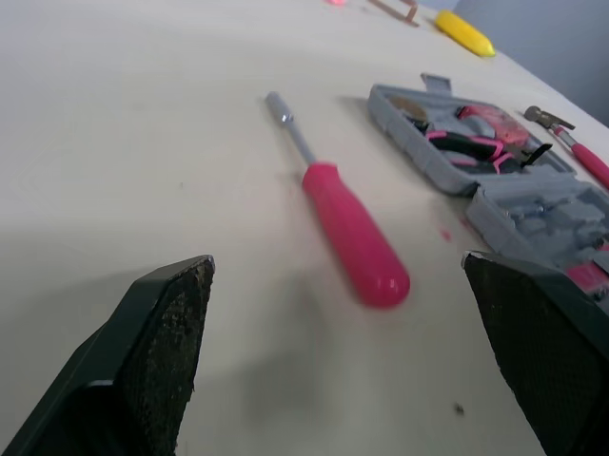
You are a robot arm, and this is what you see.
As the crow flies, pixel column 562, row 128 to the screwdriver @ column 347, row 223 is 48 centimetres.
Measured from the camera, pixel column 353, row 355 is 14 centimetres away.
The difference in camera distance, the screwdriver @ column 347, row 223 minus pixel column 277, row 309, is 3 centimetres.
